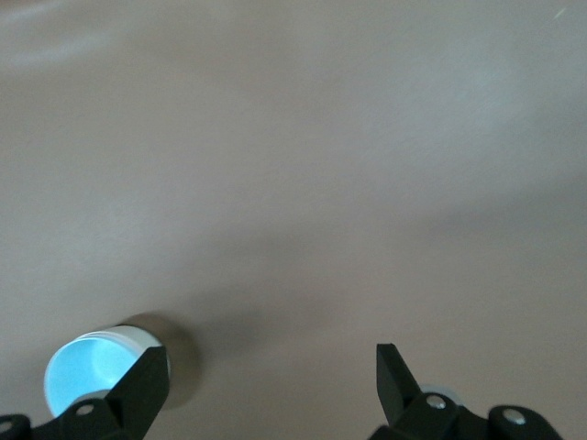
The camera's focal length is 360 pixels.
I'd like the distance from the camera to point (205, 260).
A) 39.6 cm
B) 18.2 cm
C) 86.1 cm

A

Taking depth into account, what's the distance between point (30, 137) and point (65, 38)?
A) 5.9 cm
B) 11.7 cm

B

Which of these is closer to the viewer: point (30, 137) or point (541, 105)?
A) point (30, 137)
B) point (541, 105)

B

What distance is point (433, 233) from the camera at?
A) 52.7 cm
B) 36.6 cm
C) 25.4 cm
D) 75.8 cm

B

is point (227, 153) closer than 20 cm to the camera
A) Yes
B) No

B

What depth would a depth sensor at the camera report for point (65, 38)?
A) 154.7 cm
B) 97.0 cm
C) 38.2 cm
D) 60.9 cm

C

